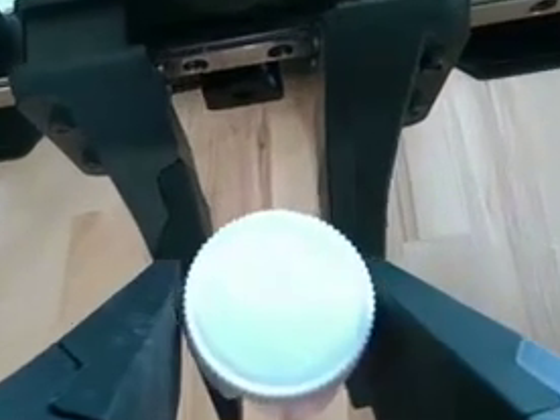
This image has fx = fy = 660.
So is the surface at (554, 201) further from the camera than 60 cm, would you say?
no

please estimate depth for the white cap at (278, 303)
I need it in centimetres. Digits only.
9.0

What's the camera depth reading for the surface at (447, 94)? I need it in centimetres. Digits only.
47.9

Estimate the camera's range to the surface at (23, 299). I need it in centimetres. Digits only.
51.2

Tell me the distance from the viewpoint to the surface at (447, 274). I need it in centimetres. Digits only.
42.1

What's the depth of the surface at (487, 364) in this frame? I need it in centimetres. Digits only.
7.3

